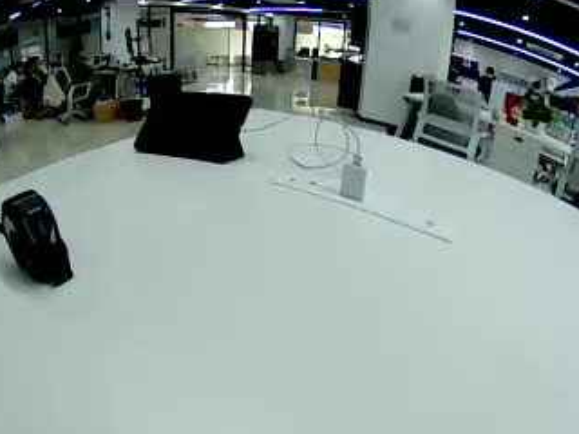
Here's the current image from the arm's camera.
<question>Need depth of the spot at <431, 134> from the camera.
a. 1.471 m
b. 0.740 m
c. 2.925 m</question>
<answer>c. 2.925 m</answer>
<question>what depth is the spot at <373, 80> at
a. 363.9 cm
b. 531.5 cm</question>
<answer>b. 531.5 cm</answer>
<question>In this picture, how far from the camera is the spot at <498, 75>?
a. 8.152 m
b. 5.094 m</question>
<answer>b. 5.094 m</answer>
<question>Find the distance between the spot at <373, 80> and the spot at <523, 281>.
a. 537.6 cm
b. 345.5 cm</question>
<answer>a. 537.6 cm</answer>
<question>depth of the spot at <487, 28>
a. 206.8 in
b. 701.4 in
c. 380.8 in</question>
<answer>a. 206.8 in</answer>
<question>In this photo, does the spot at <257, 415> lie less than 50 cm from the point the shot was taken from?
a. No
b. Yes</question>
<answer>b. Yes</answer>
